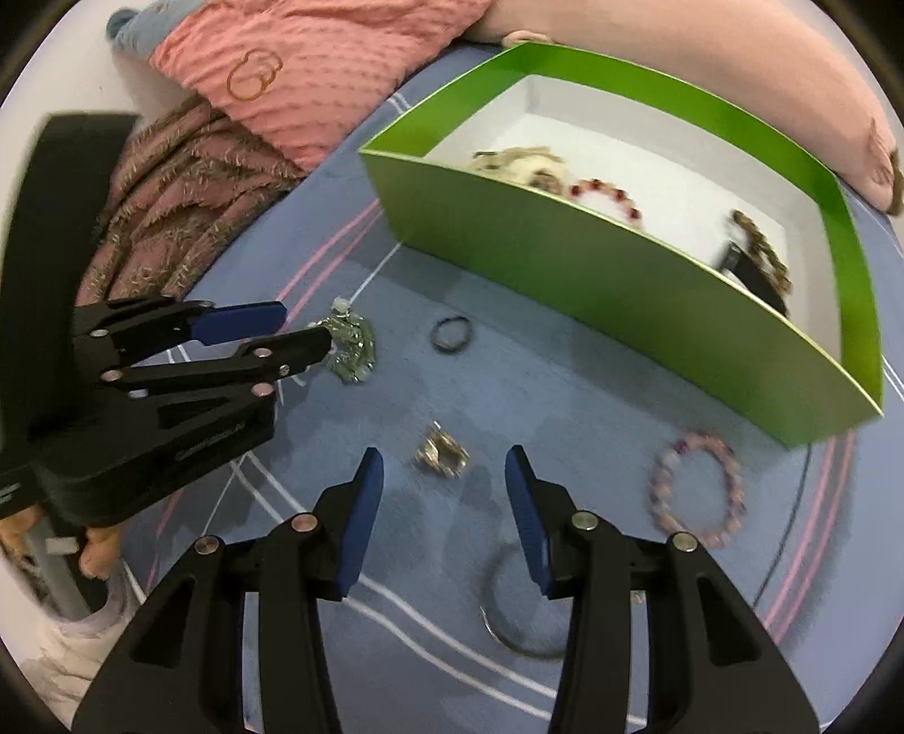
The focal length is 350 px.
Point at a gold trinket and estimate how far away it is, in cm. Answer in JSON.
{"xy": [442, 453], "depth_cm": 14.6}
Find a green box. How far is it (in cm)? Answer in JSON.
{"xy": [615, 294], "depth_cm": 13.0}
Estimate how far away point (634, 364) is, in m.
0.152
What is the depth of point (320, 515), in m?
0.081
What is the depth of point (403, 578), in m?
0.134
